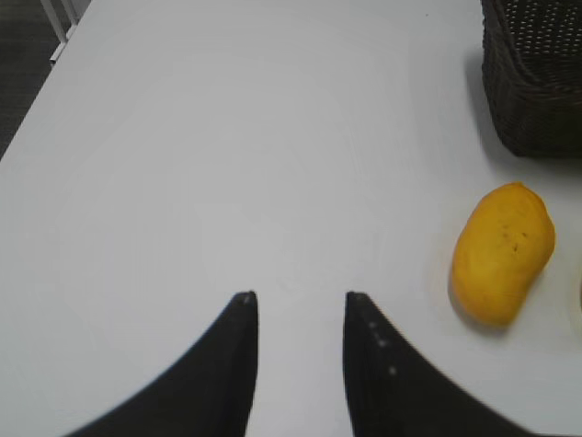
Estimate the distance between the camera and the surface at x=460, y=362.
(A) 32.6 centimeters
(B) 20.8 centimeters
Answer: (A) 32.6 centimeters
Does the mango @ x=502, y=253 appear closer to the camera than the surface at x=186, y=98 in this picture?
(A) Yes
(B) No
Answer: (A) Yes
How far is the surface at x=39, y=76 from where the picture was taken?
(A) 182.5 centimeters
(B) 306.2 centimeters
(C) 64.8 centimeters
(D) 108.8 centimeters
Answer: (A) 182.5 centimeters
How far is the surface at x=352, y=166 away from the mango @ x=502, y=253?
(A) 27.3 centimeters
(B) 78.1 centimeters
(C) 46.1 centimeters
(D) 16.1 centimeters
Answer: (D) 16.1 centimeters
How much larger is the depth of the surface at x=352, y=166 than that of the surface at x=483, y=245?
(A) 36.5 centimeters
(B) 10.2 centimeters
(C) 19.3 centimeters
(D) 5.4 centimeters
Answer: (B) 10.2 centimeters
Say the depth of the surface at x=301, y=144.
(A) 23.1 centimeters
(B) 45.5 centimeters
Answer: (B) 45.5 centimeters
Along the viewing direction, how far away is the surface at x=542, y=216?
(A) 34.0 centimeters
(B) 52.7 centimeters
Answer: (A) 34.0 centimeters
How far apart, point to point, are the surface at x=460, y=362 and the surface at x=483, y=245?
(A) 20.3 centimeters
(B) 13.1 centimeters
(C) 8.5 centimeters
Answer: (C) 8.5 centimeters
